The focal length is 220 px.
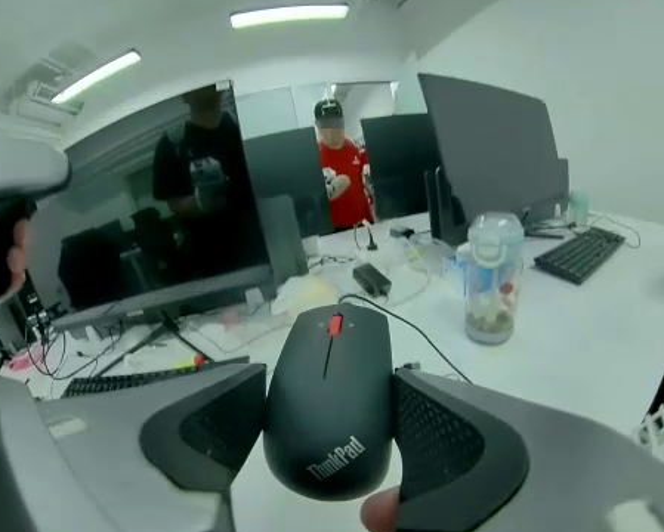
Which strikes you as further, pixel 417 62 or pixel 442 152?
pixel 417 62

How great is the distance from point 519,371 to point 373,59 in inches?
137.19

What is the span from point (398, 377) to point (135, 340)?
63.1 cm

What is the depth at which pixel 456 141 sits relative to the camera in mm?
417

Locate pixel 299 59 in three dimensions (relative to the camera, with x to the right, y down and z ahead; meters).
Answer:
(-0.399, -2.506, 2.110)

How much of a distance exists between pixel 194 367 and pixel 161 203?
0.283m

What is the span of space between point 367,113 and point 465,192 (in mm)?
2865

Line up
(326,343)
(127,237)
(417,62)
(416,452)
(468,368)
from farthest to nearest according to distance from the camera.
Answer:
1. (417,62)
2. (127,237)
3. (468,368)
4. (326,343)
5. (416,452)

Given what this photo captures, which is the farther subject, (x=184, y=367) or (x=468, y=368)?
(x=184, y=367)

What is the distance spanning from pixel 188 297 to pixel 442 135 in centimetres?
61.7

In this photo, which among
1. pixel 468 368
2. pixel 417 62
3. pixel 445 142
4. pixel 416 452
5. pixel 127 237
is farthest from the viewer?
pixel 417 62

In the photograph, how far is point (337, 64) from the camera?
2209 millimetres

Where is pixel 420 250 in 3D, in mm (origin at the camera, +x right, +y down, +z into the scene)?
(280, -49, 675)

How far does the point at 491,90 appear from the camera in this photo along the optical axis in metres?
0.423

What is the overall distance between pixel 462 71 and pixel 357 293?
2704mm

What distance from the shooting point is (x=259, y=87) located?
214.5 cm

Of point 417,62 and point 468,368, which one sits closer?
point 468,368

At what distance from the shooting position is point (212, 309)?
54.0cm

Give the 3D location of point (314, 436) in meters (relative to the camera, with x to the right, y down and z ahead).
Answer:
(-0.006, 0.060, 0.068)

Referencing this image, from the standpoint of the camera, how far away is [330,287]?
457mm

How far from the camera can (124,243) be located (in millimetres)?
322

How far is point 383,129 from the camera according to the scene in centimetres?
68.9

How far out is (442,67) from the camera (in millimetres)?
1863
